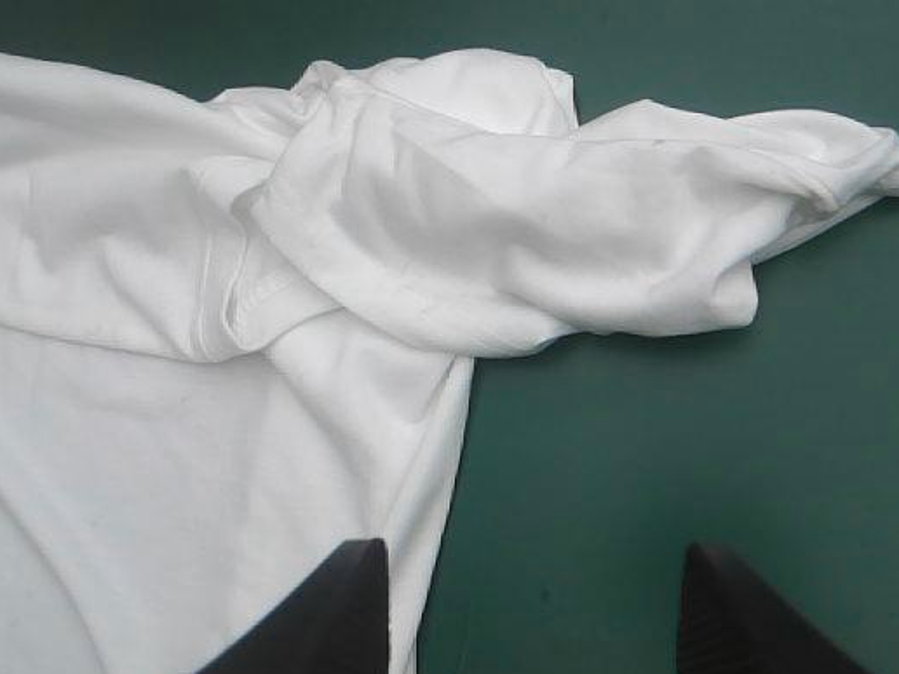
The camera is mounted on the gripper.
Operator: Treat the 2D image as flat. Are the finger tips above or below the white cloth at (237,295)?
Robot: Below.
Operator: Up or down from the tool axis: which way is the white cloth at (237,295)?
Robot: Down.
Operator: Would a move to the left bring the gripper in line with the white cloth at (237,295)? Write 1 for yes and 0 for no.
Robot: 1
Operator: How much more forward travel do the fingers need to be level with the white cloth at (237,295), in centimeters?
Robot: 27cm forward.
